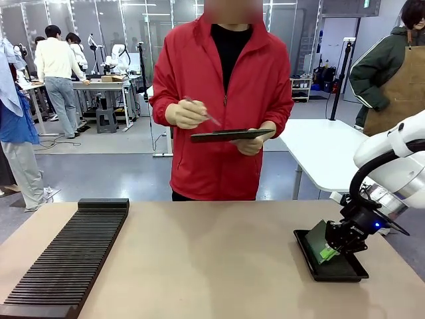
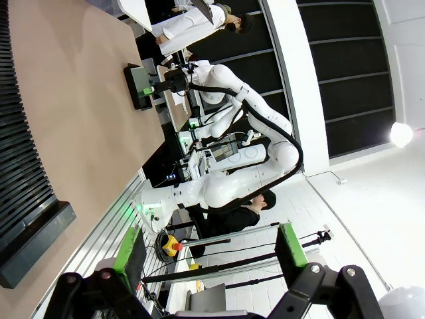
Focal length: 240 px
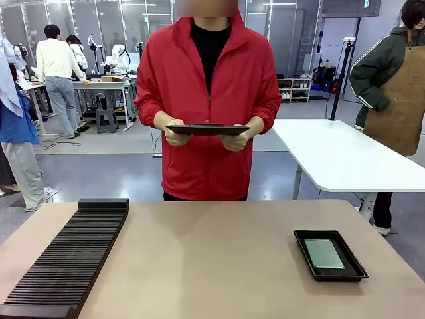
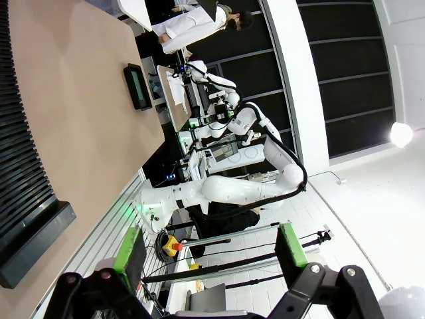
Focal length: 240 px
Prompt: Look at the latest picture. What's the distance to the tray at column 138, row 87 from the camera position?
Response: ~0.90 m

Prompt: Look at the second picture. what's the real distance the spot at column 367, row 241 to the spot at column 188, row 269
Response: ~2.67 m

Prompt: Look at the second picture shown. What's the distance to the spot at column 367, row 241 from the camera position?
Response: ~2.66 m

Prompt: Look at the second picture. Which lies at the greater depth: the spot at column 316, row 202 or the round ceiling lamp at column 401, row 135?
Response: the spot at column 316, row 202

